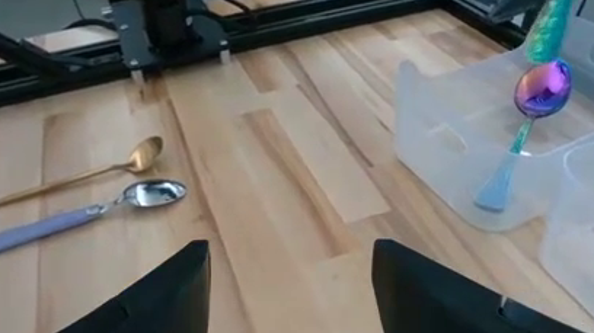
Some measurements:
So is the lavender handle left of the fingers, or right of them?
Aligning the TCP with the lavender handle requires a shift to the left.
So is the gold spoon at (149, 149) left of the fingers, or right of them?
Aligning the TCP with the gold spoon at (149, 149) requires a shift to the left.
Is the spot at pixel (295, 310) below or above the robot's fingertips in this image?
The spot at pixel (295, 310) appears below the robot's fingertips in the image.
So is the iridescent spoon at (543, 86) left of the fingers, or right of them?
Aligning the TCP with the iridescent spoon at (543, 86) requires a shift to the right.
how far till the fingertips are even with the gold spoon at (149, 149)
Measured along the approach axis, the fingertips are short of the gold spoon at (149, 149) by 12.3 inches.
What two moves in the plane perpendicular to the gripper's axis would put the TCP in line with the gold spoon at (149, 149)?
To line the gripper up with the gold spoon at (149, 149) in its own frame, it should move 4.2 inches left and 2.8 inches down.
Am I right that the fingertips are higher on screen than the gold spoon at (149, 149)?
No.
